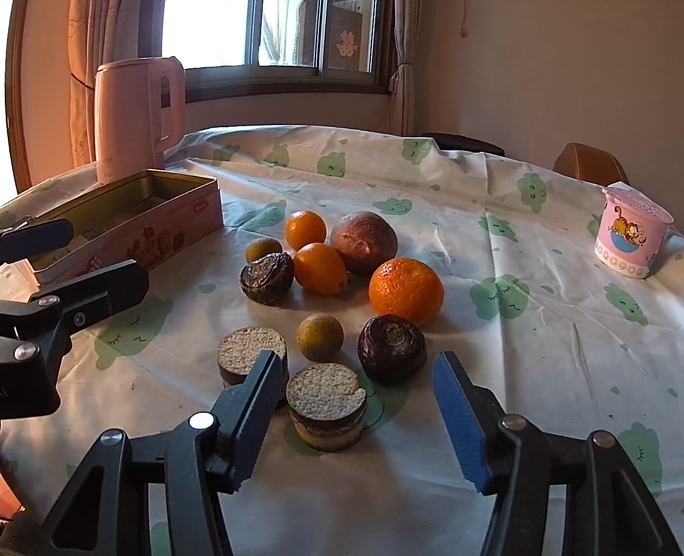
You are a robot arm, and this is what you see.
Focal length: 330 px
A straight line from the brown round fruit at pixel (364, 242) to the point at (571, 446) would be 7.0in long.
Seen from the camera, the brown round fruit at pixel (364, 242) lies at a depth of 8.6in.
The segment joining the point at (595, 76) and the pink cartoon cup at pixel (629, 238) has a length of 89.5in.
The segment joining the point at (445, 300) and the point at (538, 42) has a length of 99.0in.
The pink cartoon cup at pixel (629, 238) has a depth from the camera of 10.0in.
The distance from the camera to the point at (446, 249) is 11.2in.
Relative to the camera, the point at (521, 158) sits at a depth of 81.0in.
